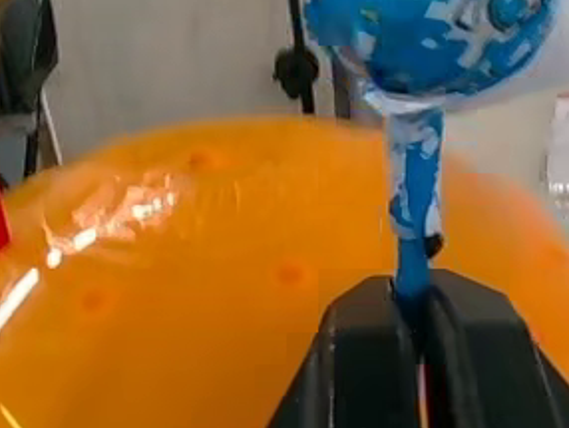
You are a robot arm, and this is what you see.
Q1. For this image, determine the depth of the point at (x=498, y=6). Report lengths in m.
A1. about 0.086 m

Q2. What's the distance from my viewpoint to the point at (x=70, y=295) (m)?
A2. about 0.158 m

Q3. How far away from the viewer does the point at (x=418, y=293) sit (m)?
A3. about 0.091 m

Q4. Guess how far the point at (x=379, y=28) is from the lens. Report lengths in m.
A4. about 0.088 m

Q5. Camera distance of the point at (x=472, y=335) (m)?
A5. about 0.076 m

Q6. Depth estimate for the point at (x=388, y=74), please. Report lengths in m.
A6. about 0.089 m

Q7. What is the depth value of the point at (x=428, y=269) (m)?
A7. about 0.095 m

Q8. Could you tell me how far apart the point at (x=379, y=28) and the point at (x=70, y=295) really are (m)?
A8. about 0.094 m

